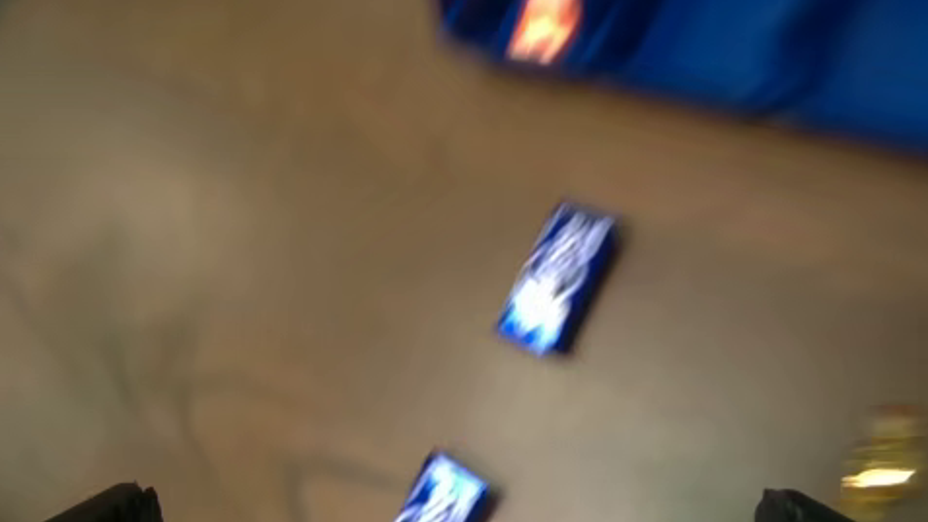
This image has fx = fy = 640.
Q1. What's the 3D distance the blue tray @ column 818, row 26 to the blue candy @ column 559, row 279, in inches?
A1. The distance is about 6.9 in.

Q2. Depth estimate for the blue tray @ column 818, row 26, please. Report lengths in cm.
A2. The blue tray @ column 818, row 26 sits about 30.6 cm away.

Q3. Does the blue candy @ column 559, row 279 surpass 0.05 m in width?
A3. No.

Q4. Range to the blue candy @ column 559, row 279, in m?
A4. The depth is 0.326 m.

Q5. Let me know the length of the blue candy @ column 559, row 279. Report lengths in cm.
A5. close to 8.1 cm

